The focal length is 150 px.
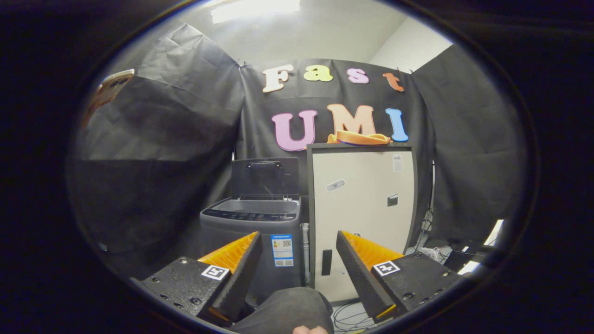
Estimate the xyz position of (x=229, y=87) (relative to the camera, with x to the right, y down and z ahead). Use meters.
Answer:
(-0.469, -0.647, 0.776)

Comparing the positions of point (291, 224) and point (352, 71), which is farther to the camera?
point (352, 71)

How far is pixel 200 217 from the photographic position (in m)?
0.428

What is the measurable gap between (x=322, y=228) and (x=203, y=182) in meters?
0.605

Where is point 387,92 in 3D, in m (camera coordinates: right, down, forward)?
(0.690, -0.737, 0.903)

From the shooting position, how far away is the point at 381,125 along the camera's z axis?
2.888 ft

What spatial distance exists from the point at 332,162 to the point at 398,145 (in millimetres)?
228

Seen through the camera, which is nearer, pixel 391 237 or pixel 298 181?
pixel 391 237

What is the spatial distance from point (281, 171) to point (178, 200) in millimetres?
516

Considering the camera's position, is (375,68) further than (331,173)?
Yes

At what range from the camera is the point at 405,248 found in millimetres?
401

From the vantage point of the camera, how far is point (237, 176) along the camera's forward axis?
2.370ft

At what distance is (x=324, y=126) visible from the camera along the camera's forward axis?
2.985ft

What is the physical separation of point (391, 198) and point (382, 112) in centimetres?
81.0

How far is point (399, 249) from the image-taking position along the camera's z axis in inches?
15.86

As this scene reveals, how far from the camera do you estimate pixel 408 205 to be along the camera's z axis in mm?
405

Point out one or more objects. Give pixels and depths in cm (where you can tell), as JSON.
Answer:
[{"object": "dark cloth", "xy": [290, 308]}, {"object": "washer", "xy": [239, 226], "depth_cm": 40.2}, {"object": "cabinet", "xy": [362, 208], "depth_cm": 41.2}]

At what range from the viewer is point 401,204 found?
16.02 inches
